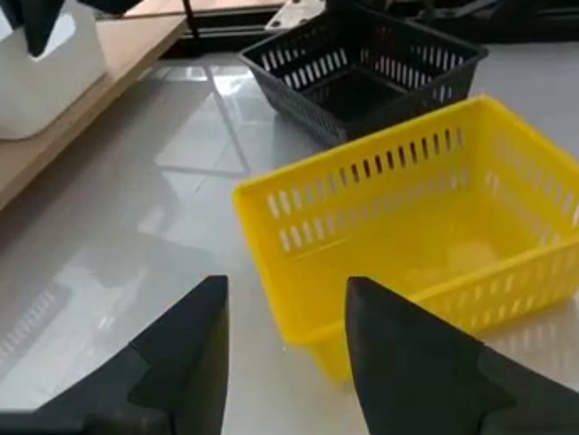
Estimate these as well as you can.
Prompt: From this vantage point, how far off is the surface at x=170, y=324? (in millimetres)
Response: 80 millimetres

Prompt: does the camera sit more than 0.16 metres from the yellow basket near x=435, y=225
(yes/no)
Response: Yes

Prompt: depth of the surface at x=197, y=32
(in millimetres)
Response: 608 millimetres

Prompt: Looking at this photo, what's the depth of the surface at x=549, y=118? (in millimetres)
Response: 393 millimetres

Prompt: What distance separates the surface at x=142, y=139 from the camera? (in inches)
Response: 19.5 inches

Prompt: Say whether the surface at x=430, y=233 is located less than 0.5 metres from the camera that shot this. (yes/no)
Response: Yes

